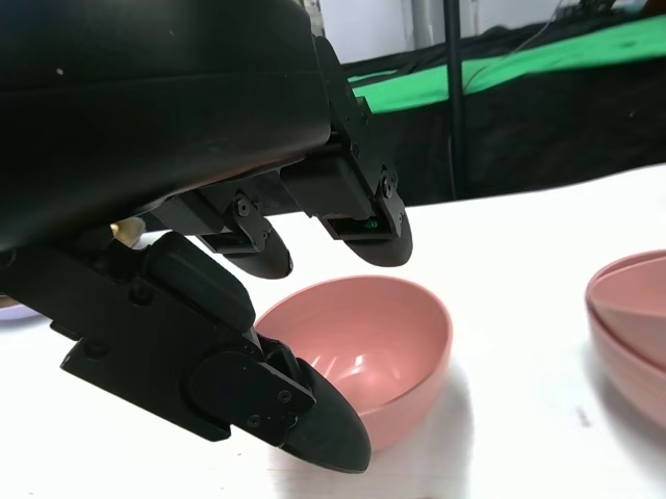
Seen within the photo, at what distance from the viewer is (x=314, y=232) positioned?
51.2 cm

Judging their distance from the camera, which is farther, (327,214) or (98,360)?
(327,214)

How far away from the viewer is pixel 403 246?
14.3cm

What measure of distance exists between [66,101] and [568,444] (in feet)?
0.796

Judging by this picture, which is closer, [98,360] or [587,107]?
[98,360]

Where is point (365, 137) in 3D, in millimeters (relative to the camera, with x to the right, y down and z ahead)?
(7, -31, 115)

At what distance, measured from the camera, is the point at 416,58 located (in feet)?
2.971

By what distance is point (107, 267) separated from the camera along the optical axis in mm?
75

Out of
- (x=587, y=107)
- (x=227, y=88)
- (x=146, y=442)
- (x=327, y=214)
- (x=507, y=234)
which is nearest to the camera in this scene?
(x=227, y=88)

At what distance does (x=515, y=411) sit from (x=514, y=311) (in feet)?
0.307

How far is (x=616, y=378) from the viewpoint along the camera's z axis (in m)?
0.189

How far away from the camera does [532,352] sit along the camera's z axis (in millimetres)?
263

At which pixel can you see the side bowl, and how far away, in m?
[375,348], 0.267 m

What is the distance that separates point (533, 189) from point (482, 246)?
0.372 m

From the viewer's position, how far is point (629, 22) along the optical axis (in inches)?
33.59

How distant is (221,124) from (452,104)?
2.210 ft

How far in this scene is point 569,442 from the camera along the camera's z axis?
20.4cm

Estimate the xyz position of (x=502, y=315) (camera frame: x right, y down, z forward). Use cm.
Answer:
(12.0, 4.9, 30.2)
